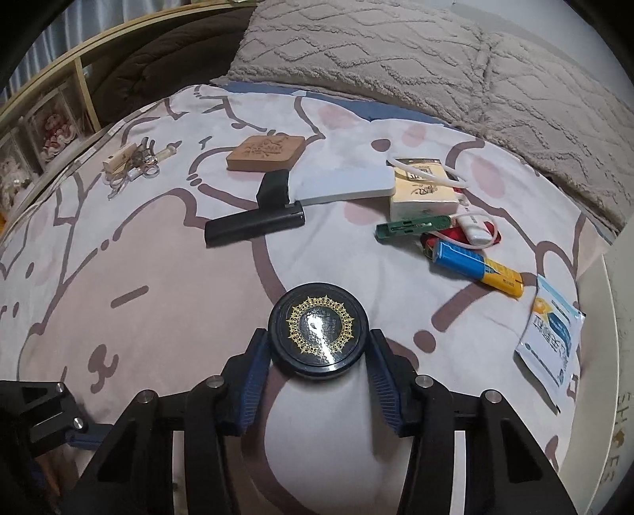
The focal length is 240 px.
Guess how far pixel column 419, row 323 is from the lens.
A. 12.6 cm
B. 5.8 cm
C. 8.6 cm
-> A
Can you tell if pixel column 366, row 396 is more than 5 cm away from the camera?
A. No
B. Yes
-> B
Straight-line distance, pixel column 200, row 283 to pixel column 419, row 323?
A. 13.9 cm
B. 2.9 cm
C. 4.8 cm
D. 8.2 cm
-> A
